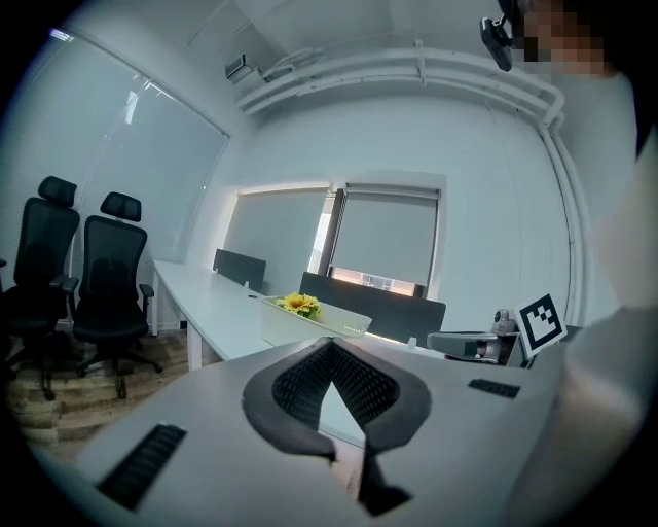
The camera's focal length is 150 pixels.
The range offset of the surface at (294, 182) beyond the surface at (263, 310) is 80.9 centimeters.
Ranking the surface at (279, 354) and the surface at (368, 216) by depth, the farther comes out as the surface at (368, 216).
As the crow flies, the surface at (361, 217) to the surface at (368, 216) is 5.4 centimeters.
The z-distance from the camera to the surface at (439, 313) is 62.2 centimeters.
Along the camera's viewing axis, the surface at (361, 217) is 112.0 centimeters out.
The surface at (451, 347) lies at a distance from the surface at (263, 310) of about 50.4 centimeters.
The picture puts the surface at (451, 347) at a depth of 15.7 centimeters.
